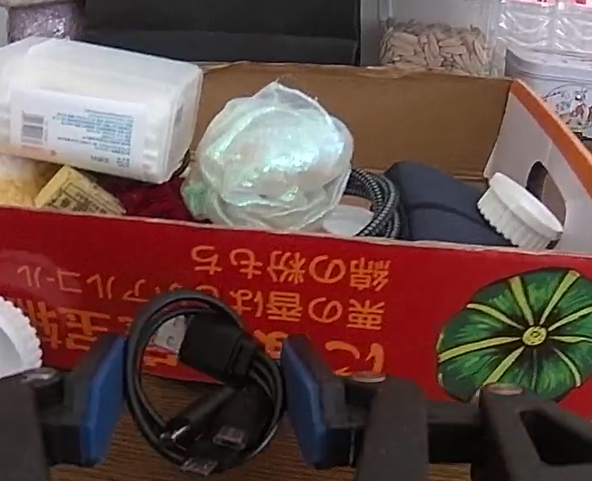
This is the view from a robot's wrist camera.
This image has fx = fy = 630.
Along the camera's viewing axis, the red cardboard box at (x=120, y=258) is 18.8 centimeters out.
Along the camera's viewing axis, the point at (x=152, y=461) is 18.8 centimeters out.
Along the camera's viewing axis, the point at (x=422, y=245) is 17.4 centimeters out.
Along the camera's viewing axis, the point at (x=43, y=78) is 22.2 centimeters out.
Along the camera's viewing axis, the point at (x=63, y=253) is 19.1 centimeters out.
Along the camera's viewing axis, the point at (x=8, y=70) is 22.2 centimeters out.
